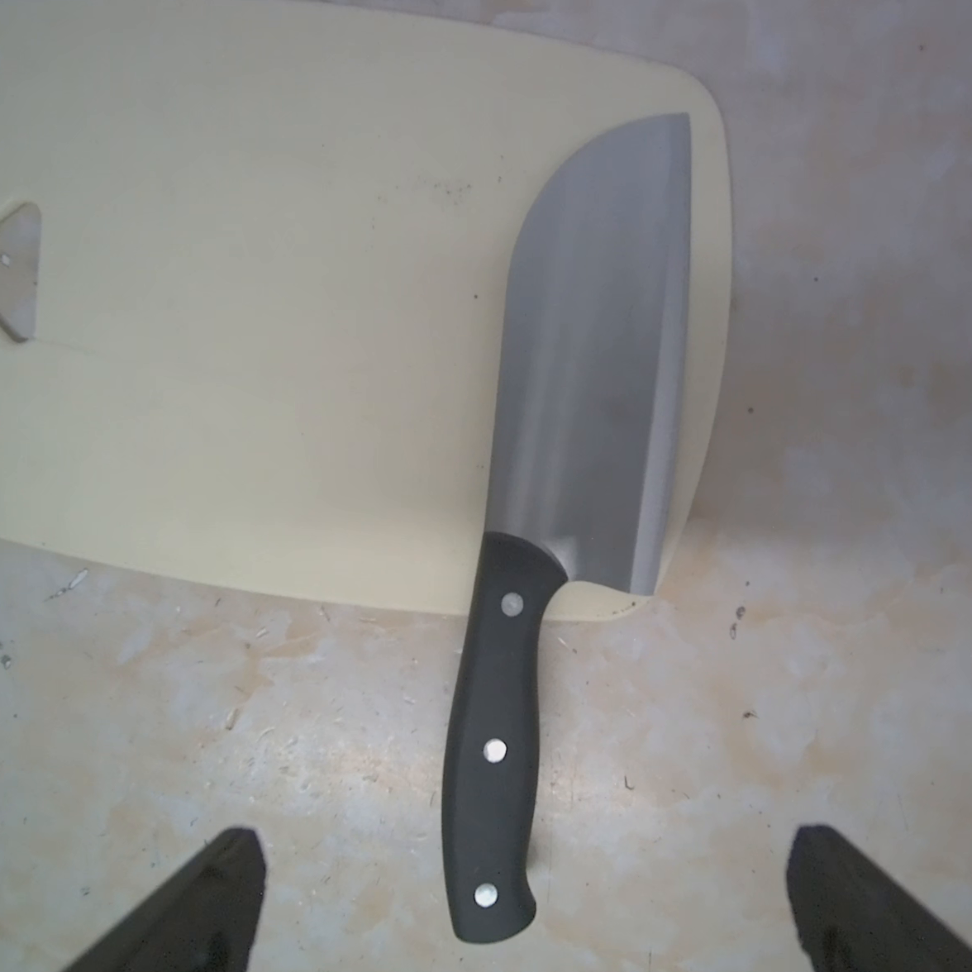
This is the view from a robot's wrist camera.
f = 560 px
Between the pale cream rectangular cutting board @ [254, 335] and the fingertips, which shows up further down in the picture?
the fingertips

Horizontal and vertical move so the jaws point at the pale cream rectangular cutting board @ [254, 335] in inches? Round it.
left: 4 in, up: 2 in

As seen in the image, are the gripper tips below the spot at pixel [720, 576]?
yes

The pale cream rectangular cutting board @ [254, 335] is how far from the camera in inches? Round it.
approx. 8 in

